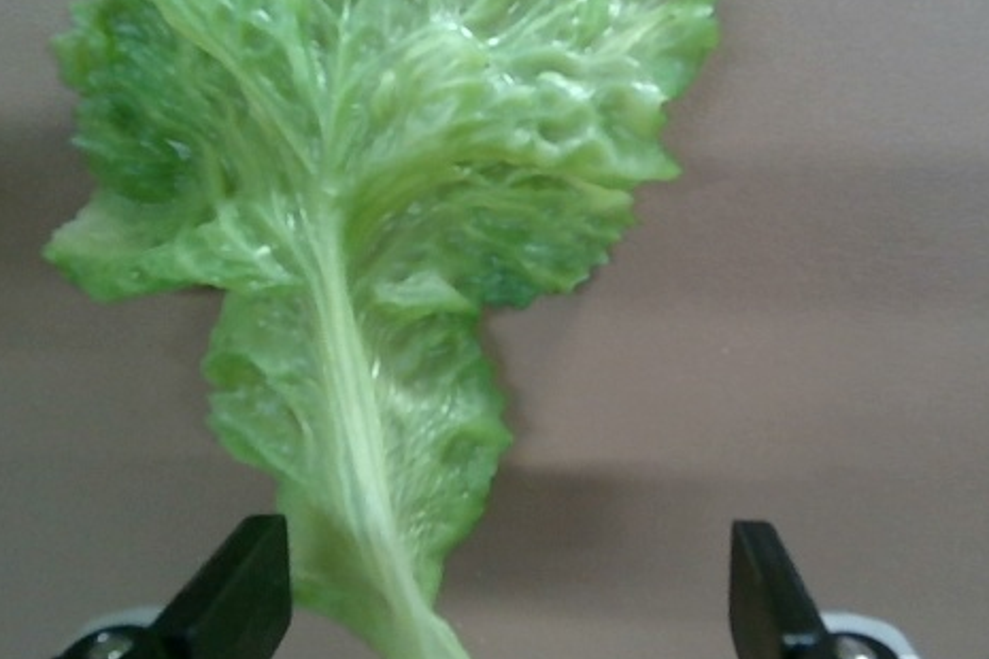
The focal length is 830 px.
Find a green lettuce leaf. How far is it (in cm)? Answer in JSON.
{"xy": [388, 35], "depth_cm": 14.1}
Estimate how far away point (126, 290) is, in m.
0.15
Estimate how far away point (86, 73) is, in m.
0.15
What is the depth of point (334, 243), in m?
0.14
